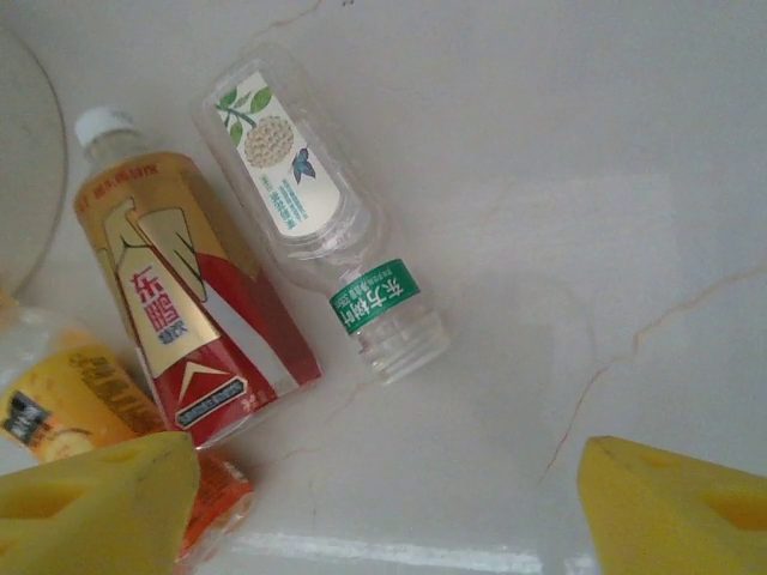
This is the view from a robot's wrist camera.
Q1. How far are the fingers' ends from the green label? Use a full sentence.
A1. The distance from the fingertips to the green label is 11.8 centimetres.

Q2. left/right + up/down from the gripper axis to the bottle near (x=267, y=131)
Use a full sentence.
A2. To line the gripper up with the bottle near (x=267, y=131) in its own frame, it should move 5.2 centimetres to the left and 4.1 centimetres up.

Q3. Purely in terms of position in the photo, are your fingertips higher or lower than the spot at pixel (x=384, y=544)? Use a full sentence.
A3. The fingertips are higher in the photo.

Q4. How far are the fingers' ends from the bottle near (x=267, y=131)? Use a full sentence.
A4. The distance from the fingertips to the bottle near (x=267, y=131) is 15.9 centimetres.

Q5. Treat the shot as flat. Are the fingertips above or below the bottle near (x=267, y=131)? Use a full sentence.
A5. The fingertips appear below the bottle near (x=267, y=131) in the shot.

